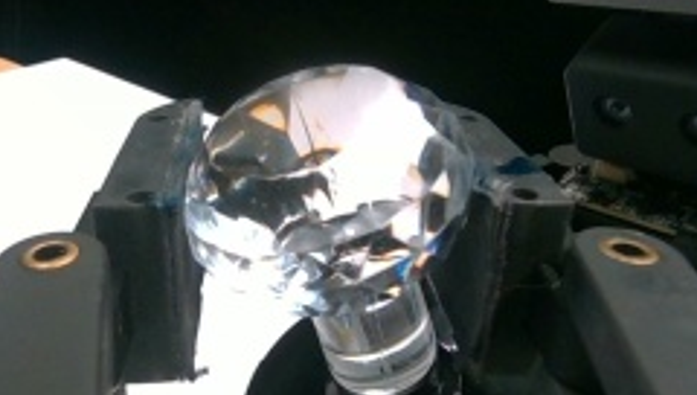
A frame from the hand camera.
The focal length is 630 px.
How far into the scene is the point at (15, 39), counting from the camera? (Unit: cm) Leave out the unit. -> 121.1
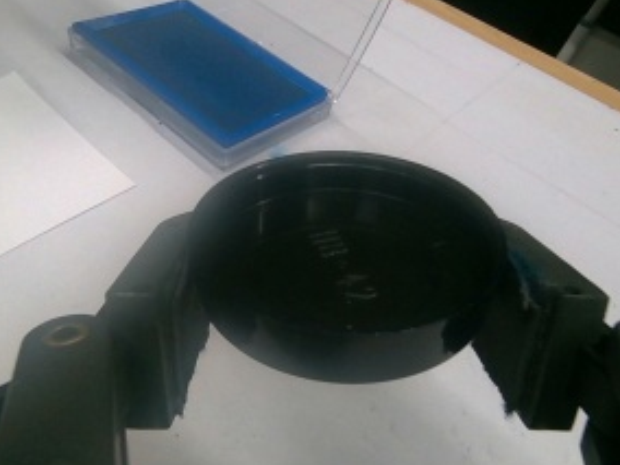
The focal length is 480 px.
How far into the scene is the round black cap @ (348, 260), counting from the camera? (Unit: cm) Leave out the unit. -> 10.7
